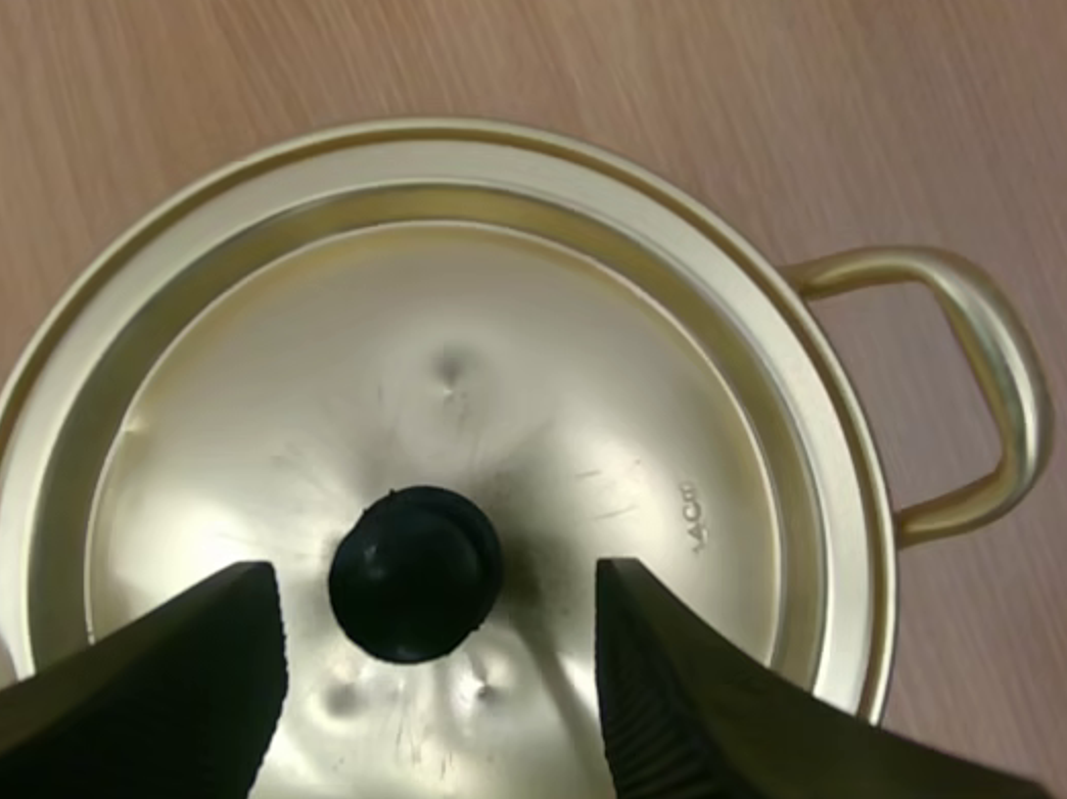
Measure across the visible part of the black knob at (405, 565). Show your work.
Actual span ≈ 2.4 cm
Edges: (360, 519), (472, 632)
Apparent span = √((472 − 360)² + (632 − 519)²) = 159 px
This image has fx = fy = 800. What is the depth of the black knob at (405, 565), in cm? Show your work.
Depth = focal length × actual span ÷ apparent span = 800 × 2.4 ÷ 159 = 12.1 cm
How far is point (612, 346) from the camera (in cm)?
15.2
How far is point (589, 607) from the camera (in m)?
0.145
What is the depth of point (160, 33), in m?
0.223
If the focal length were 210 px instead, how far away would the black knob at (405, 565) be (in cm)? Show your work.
Depth = focal length × actual span ÷ apparent span = 210 × 2.4 ÷ 159 = 3.2 cm
